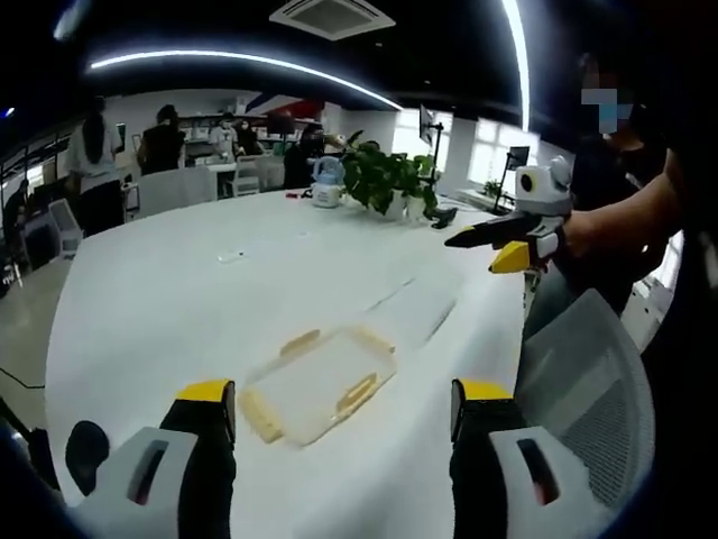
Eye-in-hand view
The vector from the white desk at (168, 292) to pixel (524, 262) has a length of 0.536 m.
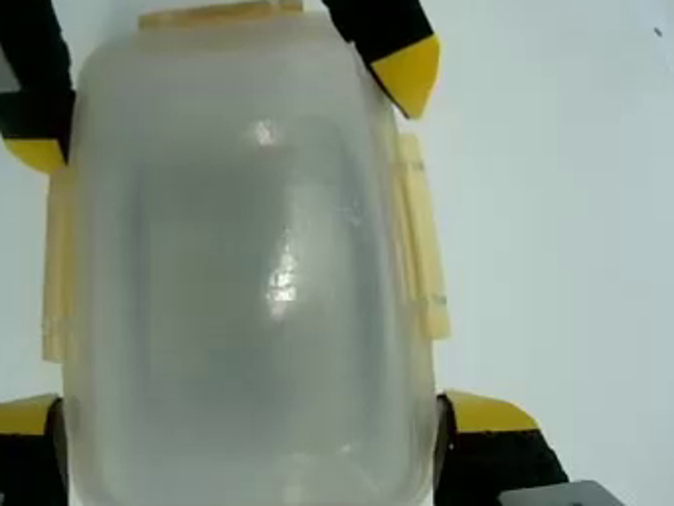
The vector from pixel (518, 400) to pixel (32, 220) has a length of 0.272 m.
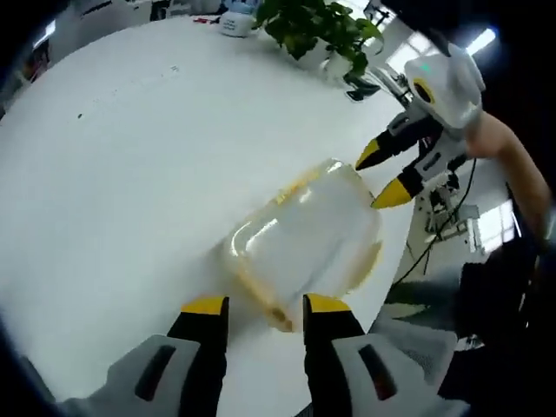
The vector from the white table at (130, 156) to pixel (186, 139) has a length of 0.080 m.
